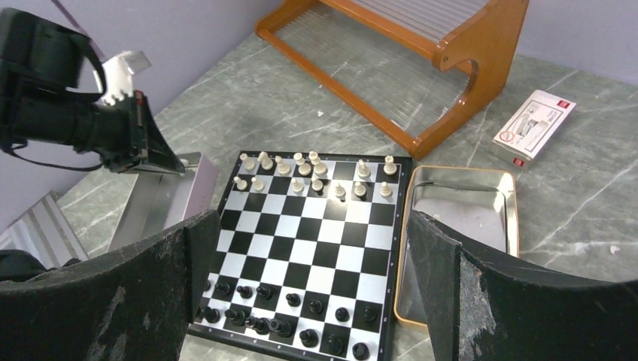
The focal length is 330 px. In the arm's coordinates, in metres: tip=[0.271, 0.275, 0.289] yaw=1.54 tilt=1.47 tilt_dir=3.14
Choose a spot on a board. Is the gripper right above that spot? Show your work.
Board: at (308, 244)
Where the gripper would land: (375, 325)
Offset right in the picture ≈ -0.080 m
Offset up in the picture ≈ 0.101 m
Picture right, in the arm's axes = (cos(yaw), sin(yaw)) = (cos(1.54), sin(1.54)) = (0.031, 1.000)
Picture up, in the arm's axes = (-sin(yaw), cos(yaw)) = (-1.000, 0.031)
Move = offset right * picture right + offset up * picture up = -0.080 * (0.031, 1.000) + 0.101 * (-1.000, 0.031) = (-0.103, -0.077) m
New position = tip + move = (0.271, 0.275) + (-0.103, -0.077) = (0.168, 0.198) m
Length of the move = sqrt((-0.103)^2 + (-0.077)^2) = 0.129 m
Lined up (within 0.02 m)? 0.129 >= 0.02, so no
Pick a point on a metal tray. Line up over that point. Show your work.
Metal tray: at (466, 195)
Where the gripper would land: (375, 325)
Offset right in the picture ≈ 0.130 m
Offset up in the picture ≈ 0.154 m
Picture right, in the arm's axes = (cos(yaw), sin(yaw)) = (cos(1.54), sin(1.54)) = (0.031, 1.000)
Picture up, in the arm's axes = (-sin(yaw), cos(yaw)) = (-1.000, 0.031)
Move = offset right * picture right + offset up * picture up = 0.130 * (0.031, 1.000) + 0.154 * (-1.000, 0.031) = (-0.150, 0.135) m
New position = tip + move = (0.271, 0.275) + (-0.150, 0.135) = (0.121, 0.410) m
Length of the move = sqrt((-0.150)^2 + 0.135^2) = 0.202 m
Lined up to begin with (within 0.02 m)? 0.202 >= 0.02, so no
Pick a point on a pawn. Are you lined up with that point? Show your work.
Pawn: at (242, 184)
Where the gripper would land: (375, 325)
Offset right in the picture ≈ -0.188 m
Offset up in the picture ≈ 0.207 m
Picture right, in the arm's axes = (cos(yaw), sin(yaw)) = (cos(1.54), sin(1.54)) = (0.031, 1.000)
Picture up, in the arm's axes = (-sin(yaw), cos(yaw)) = (-1.000, 0.031)
Move = offset right * picture right + offset up * picture up = -0.188 * (0.031, 1.000) + 0.207 * (-1.000, 0.031) = (-0.213, -0.182) m
New position = tip + move = (0.271, 0.275) + (-0.213, -0.182) = (0.058, 0.093) m
Length of the move = sqrt((-0.213)^2 + (-0.182)^2) = 0.280 m
Lined up (within 0.02 m)? 0.280 >= 0.02, so no
